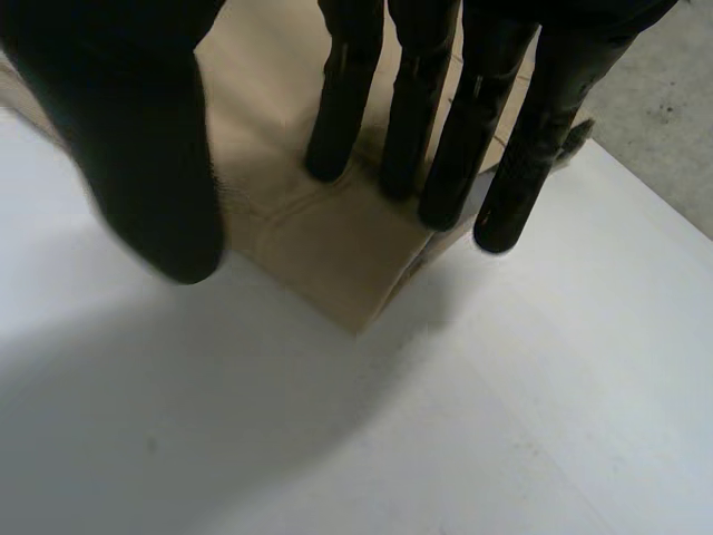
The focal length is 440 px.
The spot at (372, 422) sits five inches from the camera.
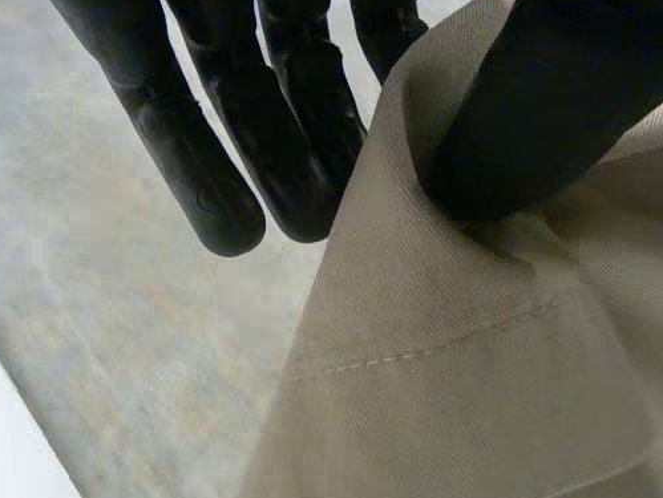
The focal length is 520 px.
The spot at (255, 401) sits thirty inches from the camera.
